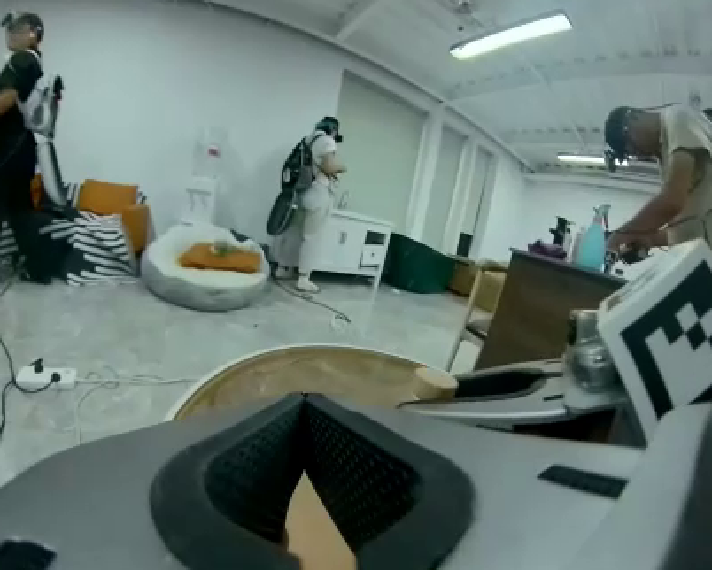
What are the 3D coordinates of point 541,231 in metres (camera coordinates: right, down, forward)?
(3.787, -1.018, 5.042)

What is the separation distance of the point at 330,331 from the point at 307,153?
1492 mm

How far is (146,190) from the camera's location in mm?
1854

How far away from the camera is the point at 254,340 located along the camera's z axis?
4.327 feet

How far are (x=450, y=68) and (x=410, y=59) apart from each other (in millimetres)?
513

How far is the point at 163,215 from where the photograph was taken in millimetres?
2012

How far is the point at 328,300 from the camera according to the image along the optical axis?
2271 mm

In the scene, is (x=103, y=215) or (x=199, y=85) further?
(x=199, y=85)

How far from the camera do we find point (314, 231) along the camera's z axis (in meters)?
2.272

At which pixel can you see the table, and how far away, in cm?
[263, 379], 46.6 cm

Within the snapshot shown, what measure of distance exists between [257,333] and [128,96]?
2.396 m

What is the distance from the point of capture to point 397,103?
314.9 cm

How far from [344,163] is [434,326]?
2.047 m

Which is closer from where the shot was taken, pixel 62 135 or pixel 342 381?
pixel 342 381

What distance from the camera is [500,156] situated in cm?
442.3

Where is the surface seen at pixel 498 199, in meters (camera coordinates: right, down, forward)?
(2.665, -1.521, 4.670)

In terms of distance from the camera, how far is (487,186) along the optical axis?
455.1 centimetres

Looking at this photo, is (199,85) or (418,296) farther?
(418,296)
